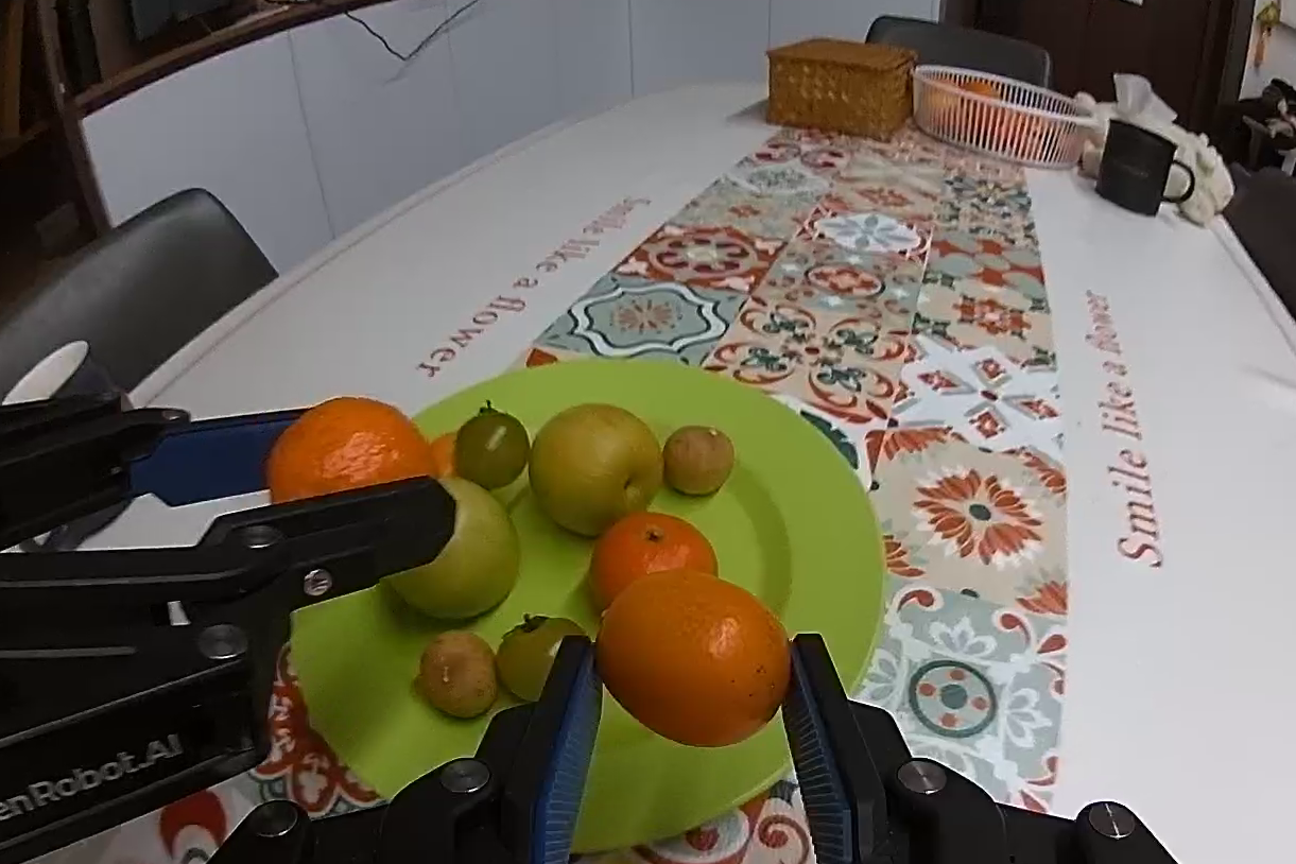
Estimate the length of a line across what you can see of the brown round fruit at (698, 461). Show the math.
Physical size ~ 2.6 cm
Edge pixels: (698, 426), (698, 495)
Size in the image = 495 - 426 = 69 px
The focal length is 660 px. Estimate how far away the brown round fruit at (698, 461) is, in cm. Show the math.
Distance = focal length * physical size / size in the image = 660 * 2.6 / 69 = 24.9 cm
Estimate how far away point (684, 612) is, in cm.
10.7
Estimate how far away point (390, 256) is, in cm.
46.9
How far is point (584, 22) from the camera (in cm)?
140.6
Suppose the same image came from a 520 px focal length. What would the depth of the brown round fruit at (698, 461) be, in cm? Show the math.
Distance = focal length * physical size / size in the image = 520 * 2.6 / 69 = 19.6 cm
